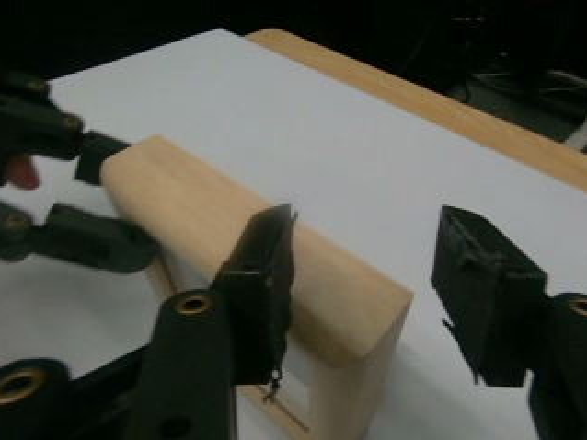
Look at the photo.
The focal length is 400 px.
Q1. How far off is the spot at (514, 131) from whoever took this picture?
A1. 42.0 centimeters

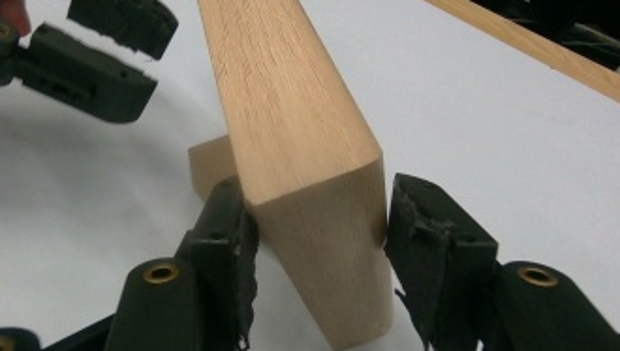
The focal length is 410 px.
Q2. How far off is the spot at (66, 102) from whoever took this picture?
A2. 13.7 centimeters

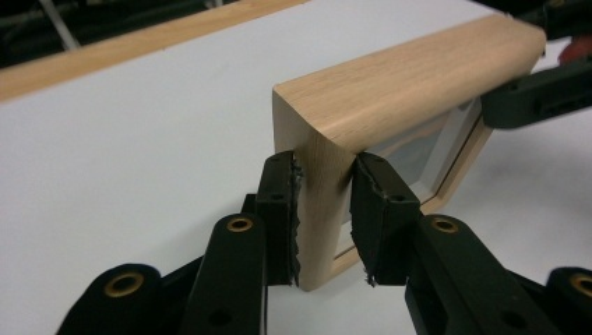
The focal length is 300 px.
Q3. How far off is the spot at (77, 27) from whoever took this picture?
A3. 158.1 centimeters

